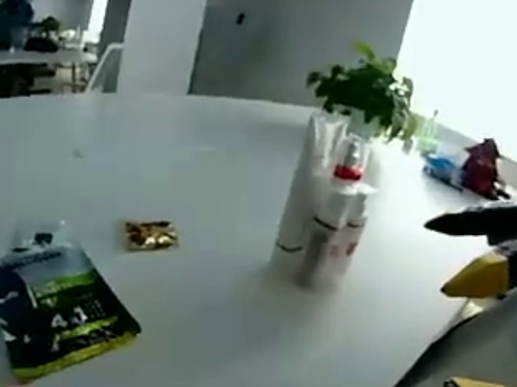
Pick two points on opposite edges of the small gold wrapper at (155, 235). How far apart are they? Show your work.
True size ~ 6.2 cm
Endpoints: (125, 235), (175, 235)
Size in pixels = 175 - 125 = 50 px
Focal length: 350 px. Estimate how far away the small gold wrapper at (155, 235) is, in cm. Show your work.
Distance from the camera = focal length * true size / size in pixels = 350 * 6.2 / 50 = 43.4 cm
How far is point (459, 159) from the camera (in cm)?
109.0
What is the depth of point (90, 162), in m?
0.566
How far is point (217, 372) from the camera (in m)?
0.268
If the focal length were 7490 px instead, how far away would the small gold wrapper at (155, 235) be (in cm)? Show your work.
Distance from the camera = focal length * true size / size in pixels = 7490 * 6.2 / 50 = 928.8 cm
